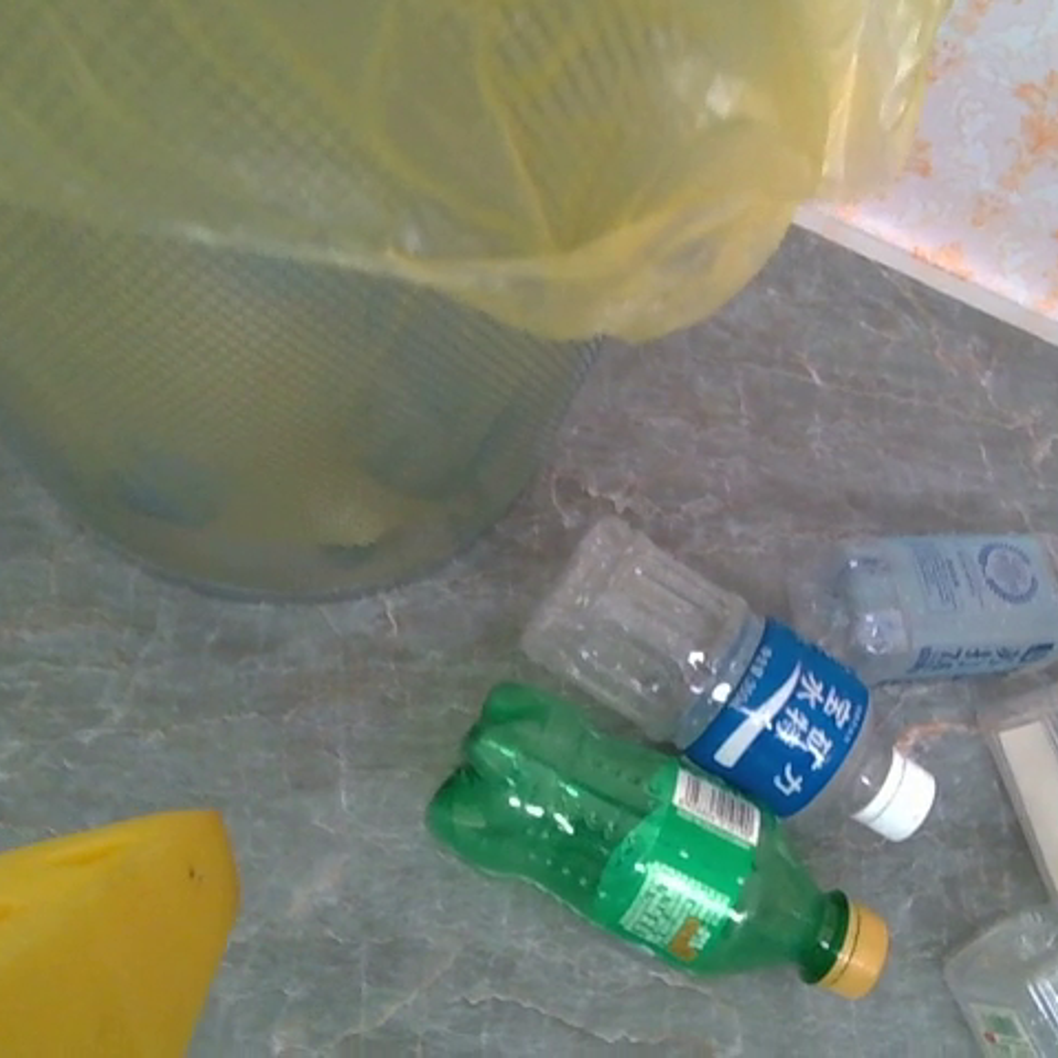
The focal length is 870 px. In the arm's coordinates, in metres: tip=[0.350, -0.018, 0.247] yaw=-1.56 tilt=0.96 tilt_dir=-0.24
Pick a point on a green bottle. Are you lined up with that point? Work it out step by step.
Green bottle: pixel (657, 854)
Going straight down, the gripper lands at: (427, 929)
Gap right in the picture ≈ 0.062 m
Gap up in the picture ≈ 0.020 m
Picture right, in the arm's axes = (cos(yaw), sin(yaw)) = (cos(-1.56), sin(-1.56)) = (0.011, -1.000)
Picture up, in the arm's axes = (-sin(yaw), cos(yaw)) = (1.000, 0.011)
Move = gap right × picture right + gap up × picture up = 0.062 × (0.011, -1.000) + 0.020 × (1.000, 0.011) = (0.021, -0.062) m
Target = tip + move = (0.350, -0.018) + (0.021, -0.062) = (0.371, -0.080) m
Distance to move = √(0.021² + (-0.062)²) = 0.065 m
Lined up (within 0.02 m)? 0.065 ≥ 0.02, so no
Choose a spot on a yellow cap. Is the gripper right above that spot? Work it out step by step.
Yellow cap: pixel (862, 953)
Going straight down, the gripper lands at: (427, 929)
Gap right in the picture ≈ 0.139 m
Gap up in the picture ≈ -0.008 m
Picture right, in the arm's axes = (cos(yaw), sin(yaw)) = (cos(-1.56), sin(-1.56)) = (0.011, -1.000)
Picture up, in the arm's axes = (-sin(yaw), cos(yaw)) = (1.000, 0.011)
Move = gap right × picture right + gap up × picture up = 0.139 × (0.011, -1.000) + (-0.008) × (1.000, 0.011) = (-0.006, -0.139) m
Target = tip + move = (0.350, -0.018) + (-0.006, -0.139) = (0.344, -0.157) m
Distance to move = √((-0.006)² + (-0.139)²) = 0.139 m
Lined up (within 0.02 m)? 0.139 ≥ 0.02, so no
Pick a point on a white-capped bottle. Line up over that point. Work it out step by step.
White-capped bottle: pixel (770, 715)
Going straight down, the gripper lands at: (427, 929)
Gap right in the picture ≈ 0.102 m
Gap up in the picture ≈ 0.066 m
Picture right, in the arm's axes = (cos(yaw), sin(yaw)) = (cos(-1.56), sin(-1.56)) = (0.011, -1.000)
Picture up, in the arm's axes = (-sin(yaw), cos(yaw)) = (1.000, 0.011)
Move = gap right × picture right + gap up × picture up = 0.102 × (0.011, -1.000) + 0.066 × (1.000, 0.011) = (0.067, -0.101) m
Target = tip + move = (0.350, -0.018) + (0.067, -0.101) = (0.417, -0.119) m
Distance to move = √(0.067² + (-0.101)²) = 0.121 m
Already lined up (within 0.02 m)? 0.121 ≥ 0.02, so no
